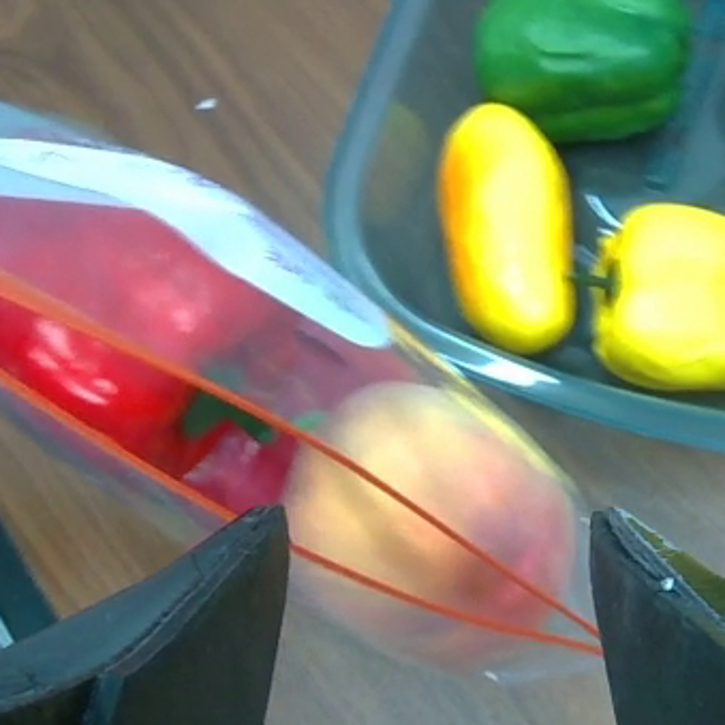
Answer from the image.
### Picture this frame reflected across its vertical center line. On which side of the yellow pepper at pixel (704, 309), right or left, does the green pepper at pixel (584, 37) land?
Right

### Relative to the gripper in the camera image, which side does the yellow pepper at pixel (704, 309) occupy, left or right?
Right

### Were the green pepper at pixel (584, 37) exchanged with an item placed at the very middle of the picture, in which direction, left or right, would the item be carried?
Right

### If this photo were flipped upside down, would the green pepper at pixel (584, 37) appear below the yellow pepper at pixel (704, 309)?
Yes

